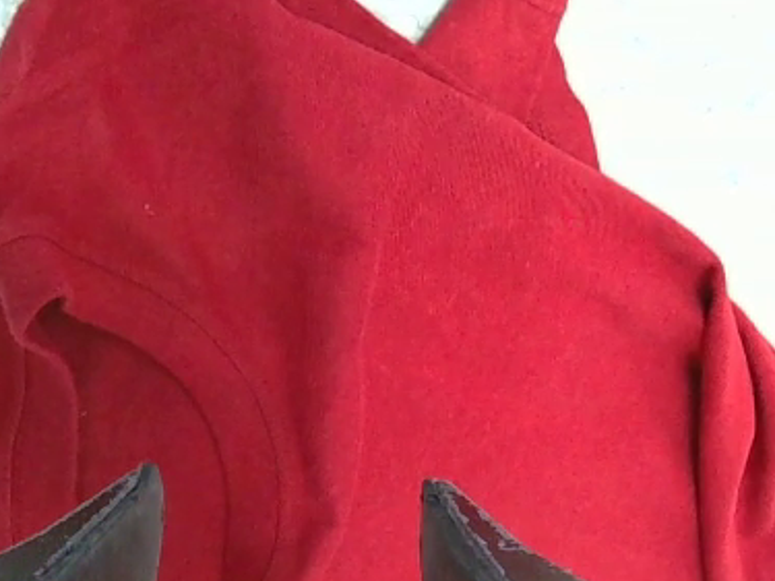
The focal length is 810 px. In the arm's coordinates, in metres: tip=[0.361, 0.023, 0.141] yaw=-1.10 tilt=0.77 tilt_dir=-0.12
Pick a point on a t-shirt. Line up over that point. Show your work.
T-shirt: pixel (294, 257)
Where the gripper would land: (118, 361)
Gap right in the picture ~ 0.055 m
Gap up in the picture ~ 0.031 m
Picture right, in the arm's axes = (cos(yaw), sin(yaw)) = (cos(-1.10), sin(-1.10)) = (0.454, -0.891)
Picture up, in the arm's axes = (-sin(yaw), cos(yaw)) = (0.891, 0.454)
Move = gap right * picture right + gap up * picture up = 0.055 * (0.454, -0.891) + 0.031 * (0.891, 0.454) = (0.053, -0.035) m
New position = tip + move = (0.361, 0.023) + (0.053, -0.035) = (0.414, -0.012) m
Length of the move = sqrt(0.053**2 + (-0.035)**2) = 0.064 m
Already lined up (within 0.02 m)? 0.064 >= 0.02, so no
